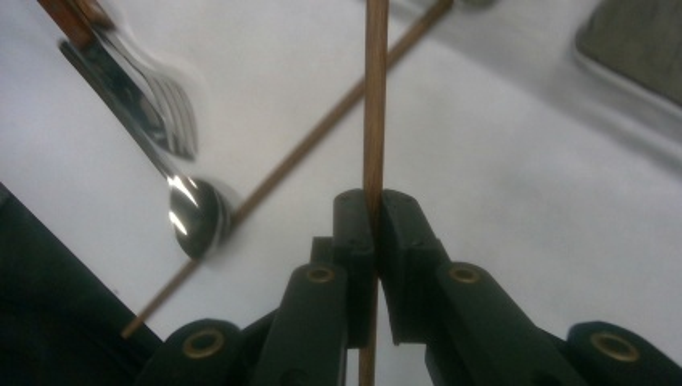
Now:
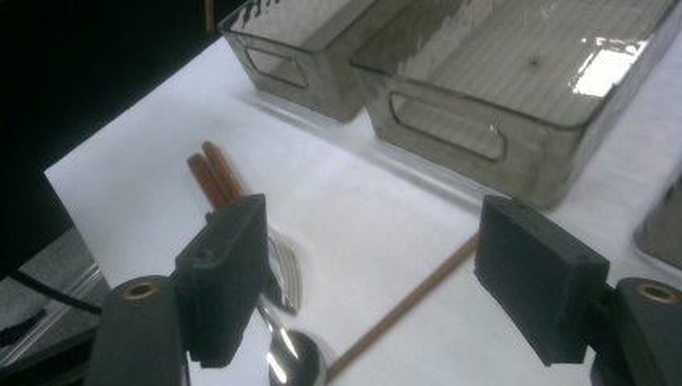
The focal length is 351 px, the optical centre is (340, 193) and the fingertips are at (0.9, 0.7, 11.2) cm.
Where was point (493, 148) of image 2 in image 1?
out of view
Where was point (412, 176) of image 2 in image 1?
out of view
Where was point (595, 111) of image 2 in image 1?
out of view
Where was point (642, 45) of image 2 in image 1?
out of view
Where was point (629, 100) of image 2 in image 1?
out of view
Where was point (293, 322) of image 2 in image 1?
[191, 168]
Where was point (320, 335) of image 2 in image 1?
[222, 179]
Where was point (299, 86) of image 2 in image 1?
out of view
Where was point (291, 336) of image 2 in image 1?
[190, 186]
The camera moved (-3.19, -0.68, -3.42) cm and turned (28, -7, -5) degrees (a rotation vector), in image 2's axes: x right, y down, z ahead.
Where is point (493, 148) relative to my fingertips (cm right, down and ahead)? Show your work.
Match in image 1: out of view, so can't triangulate
Depth by eye ≈ 25.2 cm
Right of the camera = (x - centre x) × depth / focal length = (493 - 340) × 25.2 / 351 = 11.0 cm
Down from the camera = (y - centre y) × depth / focal length = (148 - 193) × 25.2 / 351 = -3.2 cm
Offset = (right, down, depth) - fingertips = (11.0, -3.2, 25.2) - (0.9, 0.7, 11.2) = (10.1, -3.9, 14.0) cm
Between the fingers? no
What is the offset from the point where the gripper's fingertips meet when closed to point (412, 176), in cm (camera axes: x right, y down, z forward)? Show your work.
Match in image 1: out of view, so can't triangulate
Depth by eye ≈ 26.5 cm
Right of the camera = (x - centre x) × depth / focal length = (412 - 340) × 26.5 / 351 = 5.4 cm
Down from the camera = (y - centre y) × depth / focal length = (176 - 193) × 26.5 / 351 = -1.3 cm
Offset = (right, down, depth) - fingertips = (5.4, -1.3, 26.5) - (0.9, 0.7, 11.2) = (4.5, -2.0, 15.3) cm
Between the fingers? no
